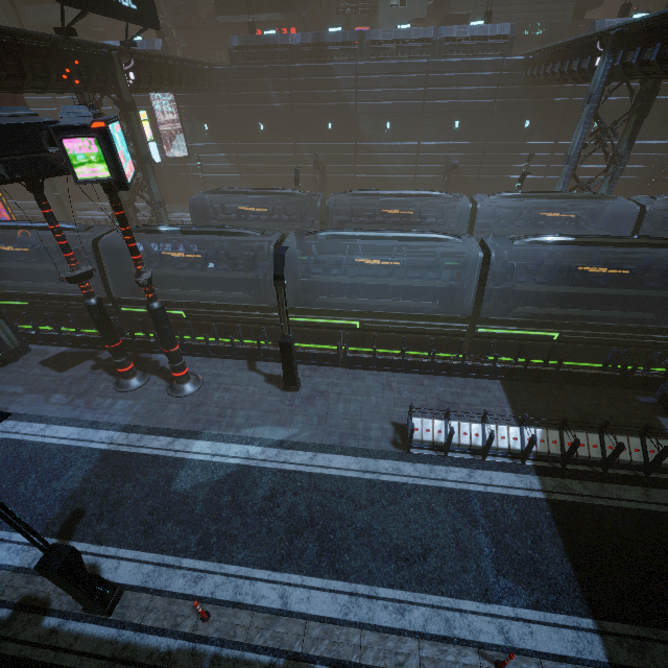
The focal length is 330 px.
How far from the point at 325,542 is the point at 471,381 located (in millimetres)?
8462

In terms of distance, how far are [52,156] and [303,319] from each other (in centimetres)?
976

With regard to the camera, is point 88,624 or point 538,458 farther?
point 538,458

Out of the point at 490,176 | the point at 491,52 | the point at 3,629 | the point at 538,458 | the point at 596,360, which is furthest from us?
the point at 490,176

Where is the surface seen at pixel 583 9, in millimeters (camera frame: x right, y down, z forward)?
(26172, -33931, 34969)

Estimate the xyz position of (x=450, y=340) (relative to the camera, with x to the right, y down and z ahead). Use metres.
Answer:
(5.18, 0.30, 14.88)

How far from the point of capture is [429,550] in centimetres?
874

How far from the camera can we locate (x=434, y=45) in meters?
27.5

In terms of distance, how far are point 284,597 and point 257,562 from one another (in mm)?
1088

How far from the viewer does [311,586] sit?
816 cm

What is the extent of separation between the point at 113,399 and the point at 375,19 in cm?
4498

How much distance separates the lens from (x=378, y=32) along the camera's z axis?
27859mm

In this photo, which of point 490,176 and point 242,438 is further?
point 490,176

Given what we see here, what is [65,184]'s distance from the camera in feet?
124

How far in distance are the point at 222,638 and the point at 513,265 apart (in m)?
14.7

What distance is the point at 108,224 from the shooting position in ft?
97.4

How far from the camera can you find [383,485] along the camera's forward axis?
10203 millimetres

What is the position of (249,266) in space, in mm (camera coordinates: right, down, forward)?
(-3799, -3044, 15102)

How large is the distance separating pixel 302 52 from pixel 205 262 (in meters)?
25.9

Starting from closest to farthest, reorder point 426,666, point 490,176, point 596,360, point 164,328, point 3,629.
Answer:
point 426,666
point 3,629
point 164,328
point 596,360
point 490,176

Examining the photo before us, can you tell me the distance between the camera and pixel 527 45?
34.7m

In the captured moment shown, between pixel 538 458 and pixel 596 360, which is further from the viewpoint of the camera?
pixel 596 360

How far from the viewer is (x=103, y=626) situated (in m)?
7.62
